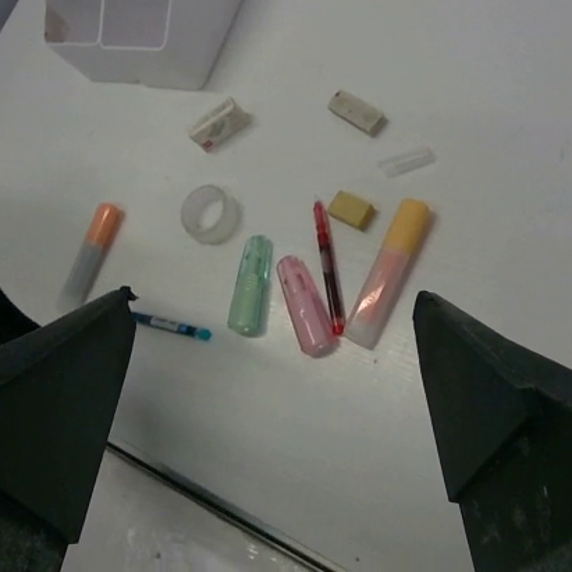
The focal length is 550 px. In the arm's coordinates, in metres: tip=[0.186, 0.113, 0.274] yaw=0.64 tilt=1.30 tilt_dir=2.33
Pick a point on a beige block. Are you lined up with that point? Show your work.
Beige block: at (352, 210)
Going straight down, the gripper lands at: (447, 402)
Gap right in the picture ≈ -0.056 m
Gap up in the picture ≈ 0.150 m
Picture right, in the arm's axes = (cos(yaw), sin(yaw)) = (cos(0.64), sin(0.64)) = (0.802, 0.597)
Picture up, in the arm's axes = (-sin(yaw), cos(yaw)) = (-0.597, 0.802)
Move = gap right × picture right + gap up × picture up = -0.056 × (0.802, 0.597) + 0.150 × (-0.597, 0.802) = (-0.134, 0.087) m
Target = tip + move = (0.186, 0.113) + (-0.134, 0.087) = (0.052, 0.200) m
Length of the move = √((-0.134)² + 0.087²) = 0.160 m
Lined up (within 0.02 m)? 0.160 ≥ 0.02, so no
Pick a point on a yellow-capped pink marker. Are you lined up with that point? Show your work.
Yellow-capped pink marker: at (388, 270)
Going straight down, the gripper lands at: (447, 402)
Gap right in the picture ≈ -0.030 m
Gap up in the picture ≈ 0.095 m
Picture right, in the arm's axes = (cos(yaw), sin(yaw)) = (cos(0.64), sin(0.64)) = (0.802, 0.597)
Picture up, in the arm's axes = (-sin(yaw), cos(yaw)) = (-0.597, 0.802)
Move = gap right × picture right + gap up × picture up = -0.030 × (0.802, 0.597) + 0.095 × (-0.597, 0.802) = (-0.081, 0.058) m
Target = tip + move = (0.186, 0.113) + (-0.081, 0.058) = (0.105, 0.171) m
Length of the move = √((-0.081)² + 0.058²) = 0.100 m
Lined up (within 0.02 m)? 0.100 ≥ 0.02, so no
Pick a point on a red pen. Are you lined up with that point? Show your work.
Red pen: at (329, 265)
Going straight down, the gripper lands at: (447, 402)
Gap right in the picture ≈ -0.080 m
Gap up in the picture ≈ 0.109 m
Picture right, in the arm's axes = (cos(yaw), sin(yaw)) = (cos(0.64), sin(0.64)) = (0.802, 0.597)
Picture up, in the arm's axes = (-sin(yaw), cos(yaw)) = (-0.597, 0.802)
Move = gap right × picture right + gap up × picture up = -0.080 × (0.802, 0.597) + 0.109 × (-0.597, 0.802) = (-0.129, 0.040) m
Target = tip + move = (0.186, 0.113) + (-0.129, 0.040) = (0.057, 0.153) m
Length of the move = √((-0.129)² + 0.040²) = 0.135 m
Lined up (within 0.02 m)? 0.135 ≥ 0.02, so no
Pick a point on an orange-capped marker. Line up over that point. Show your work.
Orange-capped marker: at (91, 251)
Going straight down, the gripper lands at: (447, 402)
Gap right in the picture ≈ -0.327 m
Gap up in the picture ≈ 0.156 m
Picture right, in the arm's axes = (cos(yaw), sin(yaw)) = (cos(0.64), sin(0.64)) = (0.802, 0.597)
Picture up, in the arm's axes = (-sin(yaw), cos(yaw)) = (-0.597, 0.802)
Move = gap right × picture right + gap up × picture up = -0.327 × (0.802, 0.597) + 0.156 × (-0.597, 0.802) = (-0.355, -0.070) m
Target = tip + move = (0.186, 0.113) + (-0.355, -0.070) = (-0.169, 0.043) m
Length of the move = √((-0.355)² + (-0.070)²) = 0.362 m
Lined up already (within 0.02 m)? 0.362 ≥ 0.02, so no
